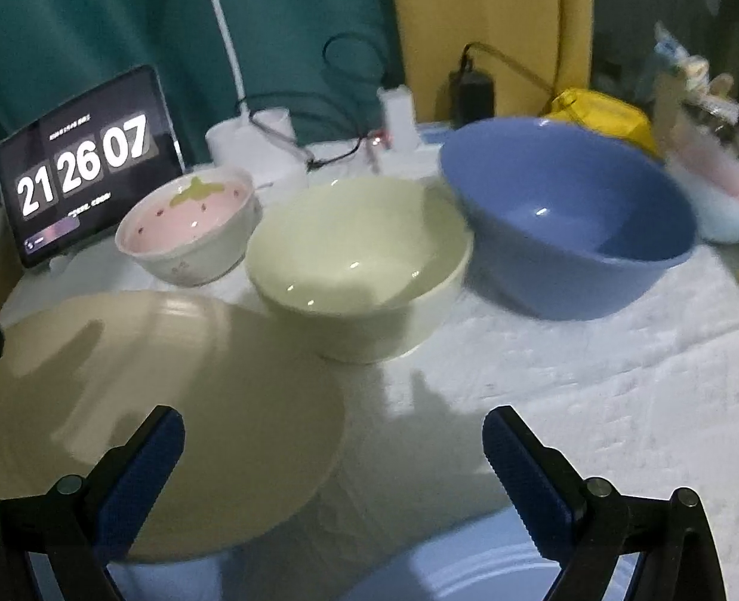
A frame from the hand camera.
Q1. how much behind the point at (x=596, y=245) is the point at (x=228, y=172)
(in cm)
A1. 6 cm

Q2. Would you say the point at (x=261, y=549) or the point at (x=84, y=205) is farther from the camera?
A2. the point at (x=84, y=205)

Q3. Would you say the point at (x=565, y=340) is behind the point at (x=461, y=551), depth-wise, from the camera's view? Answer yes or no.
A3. yes

